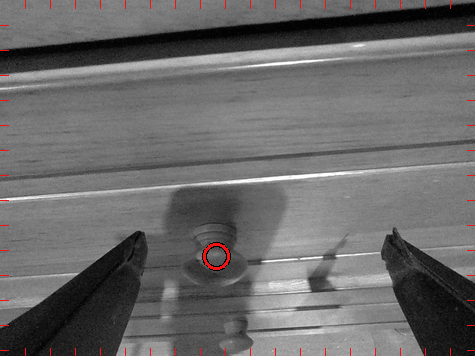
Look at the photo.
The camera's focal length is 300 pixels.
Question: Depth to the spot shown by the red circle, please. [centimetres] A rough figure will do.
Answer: 10 cm

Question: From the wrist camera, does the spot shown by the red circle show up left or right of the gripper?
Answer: left

